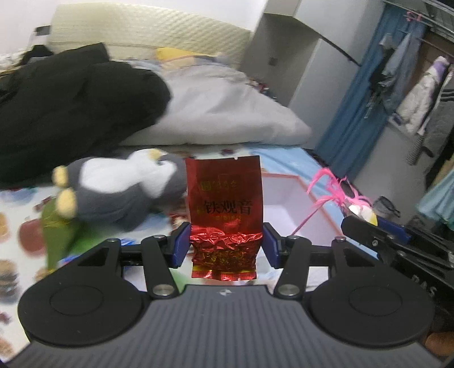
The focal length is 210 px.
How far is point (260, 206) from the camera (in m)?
0.139
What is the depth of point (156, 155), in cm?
45.6
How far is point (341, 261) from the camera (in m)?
0.073
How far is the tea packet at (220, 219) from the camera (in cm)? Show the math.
True size ≈ 5.1 cm
Edge pixels: (189, 220), (262, 218)
Apparent size = sqrt((262 - 189)^2 + (220 - 218)^2) = 73 px
Depth = focal length * true size / apparent size = 210 * 5.1 / 73 = 14.7 cm
